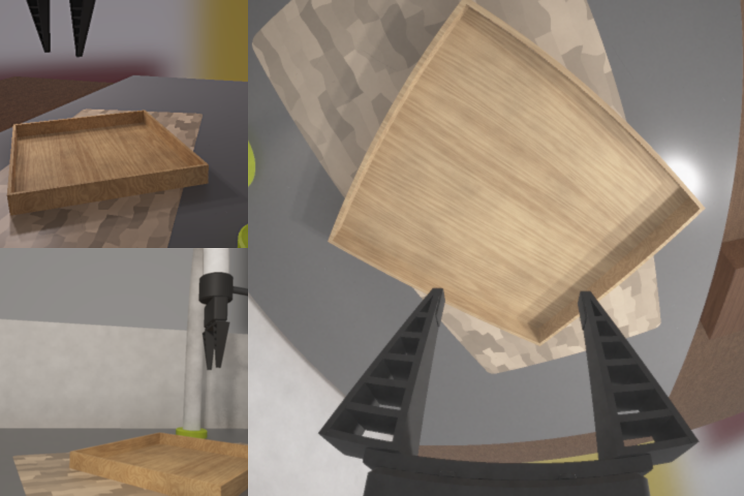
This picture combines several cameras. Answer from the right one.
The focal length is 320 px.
**Question:** how far away is the tray located at x=507, y=184 from the camera in this shot
**Answer:** 31.4cm

**Question:** Find the distance between the tray located at x=507, y=184 and the point at x=563, y=269.
**Answer:** 13.1cm

**Question:** If I'm looking through this camera, how far away is the point at x=501, y=223?
**Answer:** 34.2cm

**Question:** The point at x=729, y=15 is how far from the point at x=501, y=223?
**Answer:** 32.8cm

**Question:** How far from the camera would you say the point at x=677, y=160 is?
**Answer:** 29.2cm

**Question:** Which object, the point at x=492, y=194 or the point at x=563, y=269, has more distance to the camera?
**Answer:** the point at x=563, y=269

**Question:** How far is the point at x=352, y=352 away from the point at x=677, y=160?
**Answer:** 56.0cm

**Question:** What's the camera's distance to the point at x=729, y=15?
**Answer:** 19.1cm

